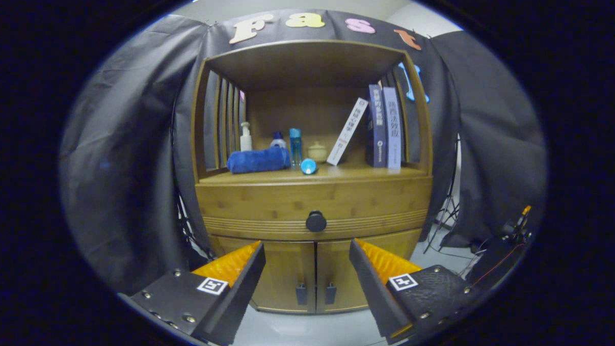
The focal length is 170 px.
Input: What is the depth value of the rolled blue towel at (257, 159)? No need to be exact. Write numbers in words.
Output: forty-three centimetres
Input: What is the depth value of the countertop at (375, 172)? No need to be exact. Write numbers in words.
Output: thirty-seven centimetres
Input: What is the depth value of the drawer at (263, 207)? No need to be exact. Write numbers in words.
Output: thirty-three centimetres
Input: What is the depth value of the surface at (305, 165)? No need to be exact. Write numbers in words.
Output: thirty-six centimetres
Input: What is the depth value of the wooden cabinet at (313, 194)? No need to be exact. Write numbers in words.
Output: thirty-three centimetres
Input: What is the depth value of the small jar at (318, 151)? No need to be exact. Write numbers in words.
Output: fifty-eight centimetres
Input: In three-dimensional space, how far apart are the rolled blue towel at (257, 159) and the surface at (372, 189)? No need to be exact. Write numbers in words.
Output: thirty centimetres
